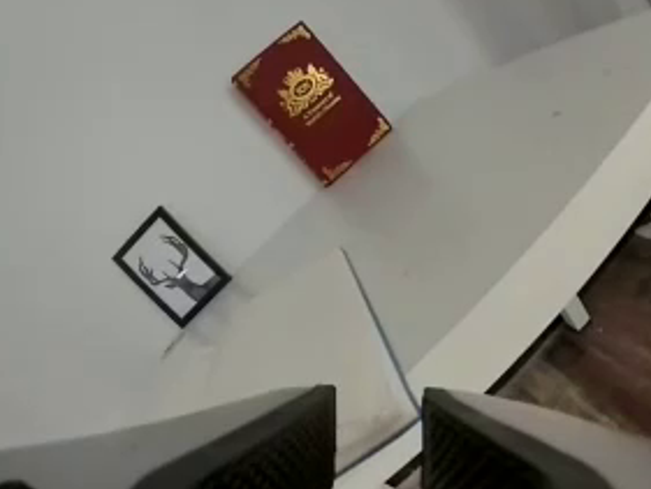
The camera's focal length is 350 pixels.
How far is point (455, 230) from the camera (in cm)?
19.9
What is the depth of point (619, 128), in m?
0.155
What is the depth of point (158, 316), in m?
0.637
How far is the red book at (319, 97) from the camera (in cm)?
65.6
